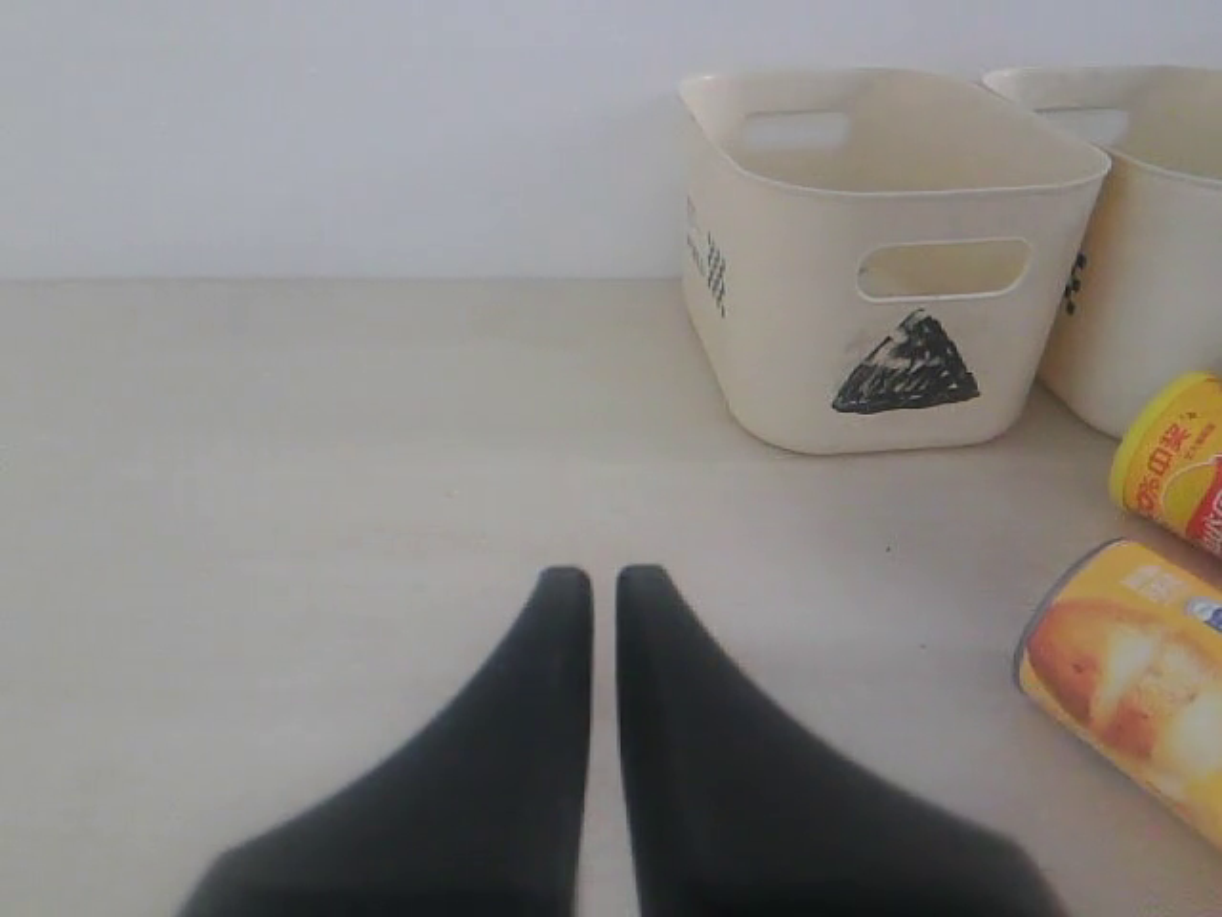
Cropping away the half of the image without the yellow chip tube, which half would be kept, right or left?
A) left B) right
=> B
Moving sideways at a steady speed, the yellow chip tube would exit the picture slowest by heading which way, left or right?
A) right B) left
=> B
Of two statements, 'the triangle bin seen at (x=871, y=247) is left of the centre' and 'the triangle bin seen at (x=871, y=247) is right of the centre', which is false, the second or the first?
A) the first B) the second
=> A
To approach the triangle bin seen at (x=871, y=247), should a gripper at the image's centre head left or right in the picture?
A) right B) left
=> A
